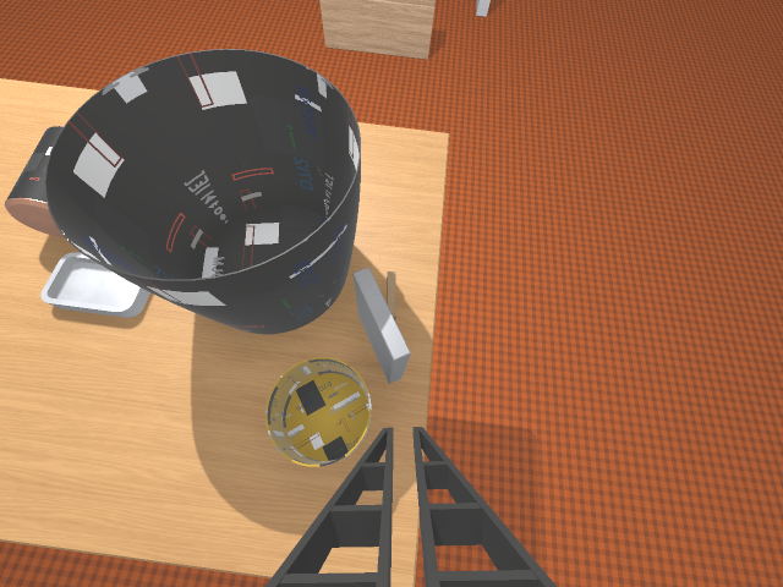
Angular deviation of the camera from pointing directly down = 24 degrees
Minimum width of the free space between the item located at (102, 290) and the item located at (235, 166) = 0.045 m
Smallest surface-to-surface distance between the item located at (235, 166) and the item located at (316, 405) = 0.045 m
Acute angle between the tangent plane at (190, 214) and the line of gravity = 9 degrees
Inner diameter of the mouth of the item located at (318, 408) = 0.084 m
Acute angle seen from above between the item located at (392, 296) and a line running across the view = 89 degrees
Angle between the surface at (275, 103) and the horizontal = 85 degrees
